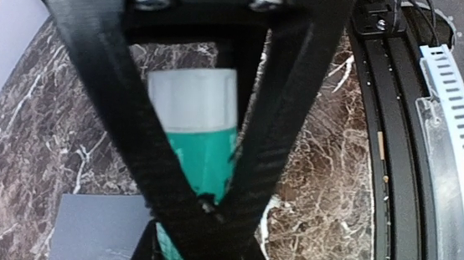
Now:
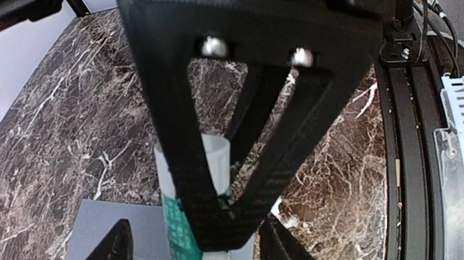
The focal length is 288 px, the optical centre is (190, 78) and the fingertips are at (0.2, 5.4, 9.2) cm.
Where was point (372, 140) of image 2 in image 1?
[351, 113]
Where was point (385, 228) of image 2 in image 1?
[372, 203]
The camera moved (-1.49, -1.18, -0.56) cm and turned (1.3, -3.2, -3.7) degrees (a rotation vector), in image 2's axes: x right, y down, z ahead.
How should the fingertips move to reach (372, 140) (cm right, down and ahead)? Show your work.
Same point in image 1: (351, 113)
Lens distortion: too large to triangulate
Estimated depth: about 25.3 cm
Right of the camera: about 18.8 cm
Down from the camera: about 6.3 cm
Offset = (right, down, depth) - fingertips = (18.8, 6.3, 25.3) - (0.2, 5.4, 9.2) = (18.6, 0.9, 16.1) cm
If I closed now, would that point be between the fingertips? no
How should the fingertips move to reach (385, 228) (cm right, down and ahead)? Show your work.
Same point in image 1: (372, 203)
Lens distortion: too large to triangulate
Estimated depth: about 19.2 cm
Right of the camera: about 17.5 cm
Down from the camera: about 13.4 cm
Offset = (right, down, depth) - fingertips = (17.5, 13.4, 19.2) - (0.2, 5.4, 9.2) = (17.3, 8.0, 10.0) cm
If I closed now, would that point be between the fingertips? no
